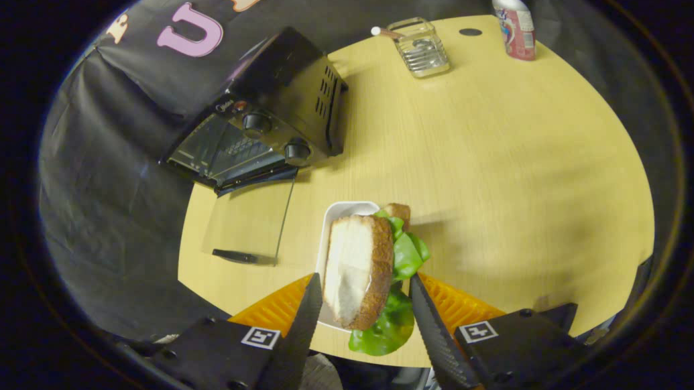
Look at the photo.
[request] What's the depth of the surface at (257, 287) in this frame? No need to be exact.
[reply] 0.32 m
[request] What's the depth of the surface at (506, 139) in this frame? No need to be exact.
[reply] 0.22 m
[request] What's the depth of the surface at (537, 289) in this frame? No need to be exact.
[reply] 0.13 m
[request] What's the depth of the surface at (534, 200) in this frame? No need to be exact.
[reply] 0.17 m
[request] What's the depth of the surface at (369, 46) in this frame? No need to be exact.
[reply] 0.48 m
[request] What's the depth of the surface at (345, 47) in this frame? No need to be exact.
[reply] 0.55 m
